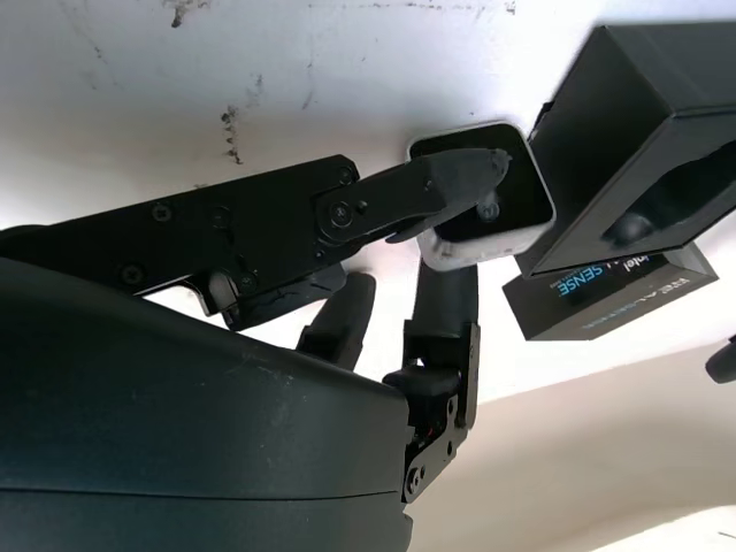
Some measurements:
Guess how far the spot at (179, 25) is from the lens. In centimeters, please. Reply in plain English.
The distance from the camera to the spot at (179, 25) is 10 cm.
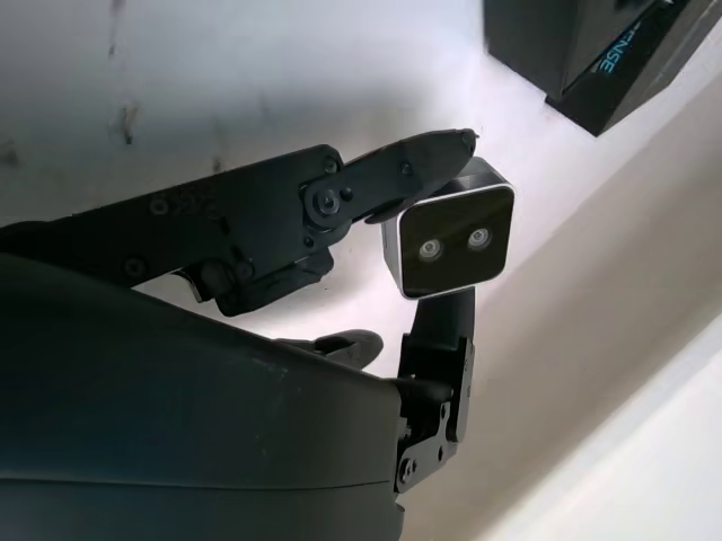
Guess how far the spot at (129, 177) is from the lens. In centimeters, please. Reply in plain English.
The distance from the camera to the spot at (129, 177) is 10 cm.
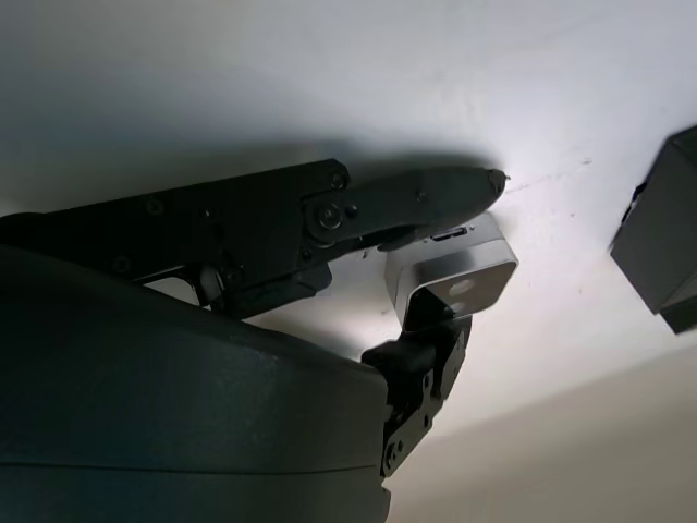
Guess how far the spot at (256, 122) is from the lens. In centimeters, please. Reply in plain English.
The distance from the camera to the spot at (256, 122) is 9 cm.
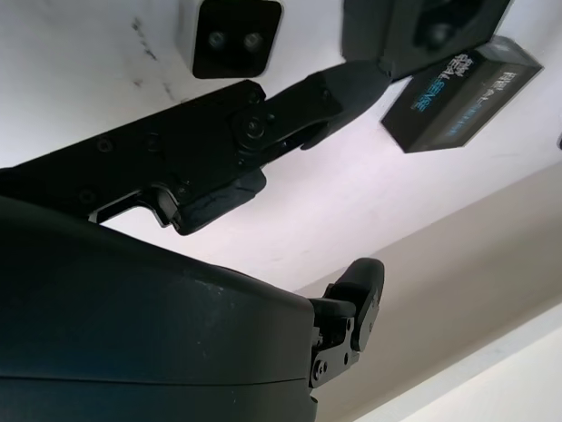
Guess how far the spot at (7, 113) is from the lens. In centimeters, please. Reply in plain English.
The distance from the camera to the spot at (7, 113) is 17 cm.
